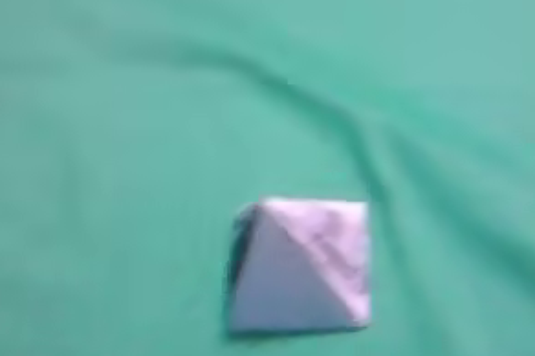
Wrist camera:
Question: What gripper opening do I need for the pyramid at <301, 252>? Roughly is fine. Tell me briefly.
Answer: I'd say 56 mm.

